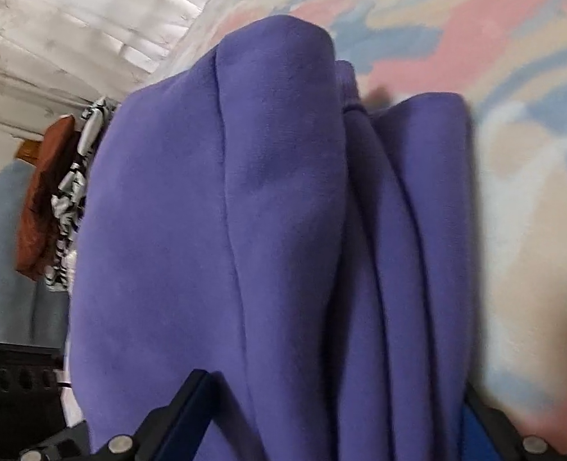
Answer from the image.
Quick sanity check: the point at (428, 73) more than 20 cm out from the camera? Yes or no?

No.

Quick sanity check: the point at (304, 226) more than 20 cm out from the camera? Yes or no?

No.

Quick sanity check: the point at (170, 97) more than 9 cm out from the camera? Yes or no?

Yes.

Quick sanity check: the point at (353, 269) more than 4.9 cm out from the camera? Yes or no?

Yes.

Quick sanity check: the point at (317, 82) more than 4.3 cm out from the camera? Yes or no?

Yes.

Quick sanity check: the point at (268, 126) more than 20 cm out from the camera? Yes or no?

No.

